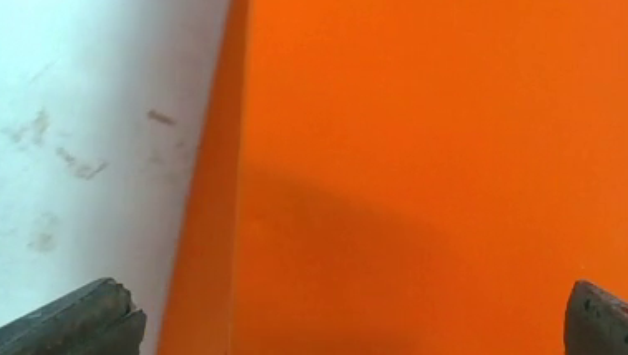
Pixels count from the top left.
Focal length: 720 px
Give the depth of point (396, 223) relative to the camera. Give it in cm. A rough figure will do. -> It's 19 cm away.
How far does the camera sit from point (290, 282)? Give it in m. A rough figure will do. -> It's 0.19 m away.
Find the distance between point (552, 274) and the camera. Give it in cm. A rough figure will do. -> Roughly 19 cm from the viewpoint.
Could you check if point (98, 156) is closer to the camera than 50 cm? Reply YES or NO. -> YES
